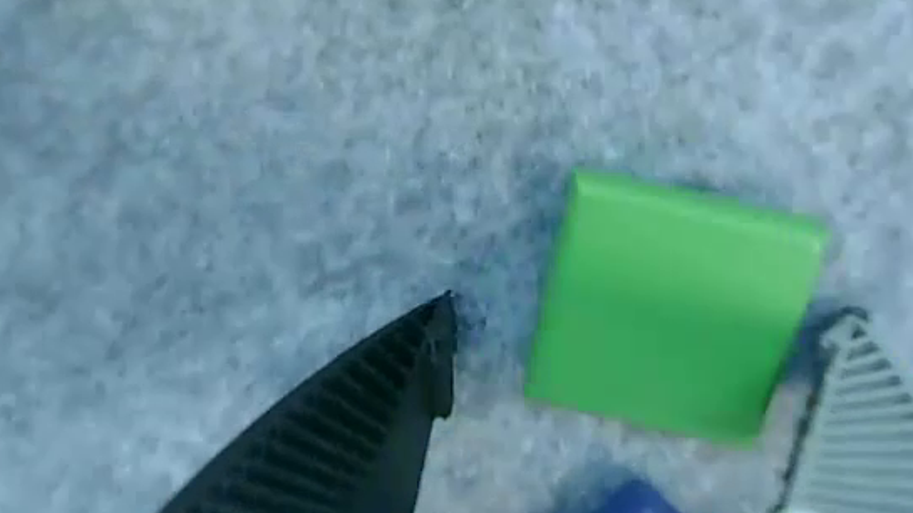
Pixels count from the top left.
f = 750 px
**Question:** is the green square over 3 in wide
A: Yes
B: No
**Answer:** B

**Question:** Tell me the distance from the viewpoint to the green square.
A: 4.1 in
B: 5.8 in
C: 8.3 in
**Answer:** A

